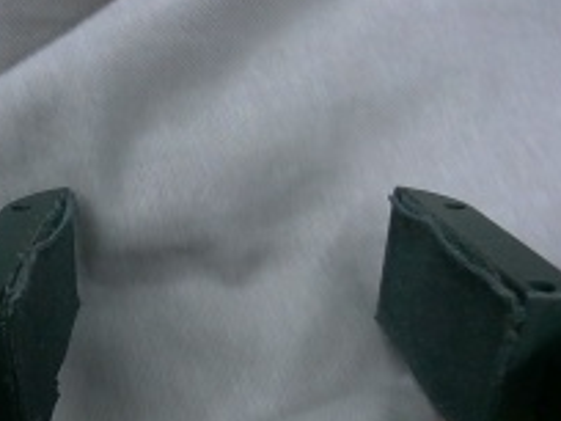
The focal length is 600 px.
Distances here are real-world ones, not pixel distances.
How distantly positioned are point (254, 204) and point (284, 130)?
17 millimetres

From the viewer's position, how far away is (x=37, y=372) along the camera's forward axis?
0.255ft

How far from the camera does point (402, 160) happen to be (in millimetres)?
130

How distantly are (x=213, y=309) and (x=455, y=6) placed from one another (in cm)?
9.5

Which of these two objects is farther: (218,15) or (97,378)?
(218,15)

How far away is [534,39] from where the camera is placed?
15.2 cm

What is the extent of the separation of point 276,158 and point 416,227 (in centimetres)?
3.5

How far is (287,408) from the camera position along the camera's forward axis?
0.317ft

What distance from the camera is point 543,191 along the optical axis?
127mm

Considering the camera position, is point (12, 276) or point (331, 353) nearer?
point (12, 276)

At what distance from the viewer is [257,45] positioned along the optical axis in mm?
135

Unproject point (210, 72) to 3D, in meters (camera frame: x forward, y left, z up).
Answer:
(0.128, 0.015, 0.029)

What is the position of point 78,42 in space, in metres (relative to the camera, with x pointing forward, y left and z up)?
(0.115, 0.040, 0.033)

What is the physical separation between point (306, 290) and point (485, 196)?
42mm

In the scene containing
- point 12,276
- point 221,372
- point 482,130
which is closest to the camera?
point 12,276

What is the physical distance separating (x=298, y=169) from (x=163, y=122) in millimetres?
29

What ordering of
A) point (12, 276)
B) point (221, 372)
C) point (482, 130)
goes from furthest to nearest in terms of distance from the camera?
point (482, 130) → point (221, 372) → point (12, 276)

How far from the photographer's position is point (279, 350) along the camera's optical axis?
0.102 m

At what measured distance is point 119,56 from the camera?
0.380ft

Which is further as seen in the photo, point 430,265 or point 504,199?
point 504,199

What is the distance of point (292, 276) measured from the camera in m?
0.114

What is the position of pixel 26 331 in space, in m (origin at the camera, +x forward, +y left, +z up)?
(0.074, 0.033, -0.016)

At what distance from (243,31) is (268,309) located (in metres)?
0.062
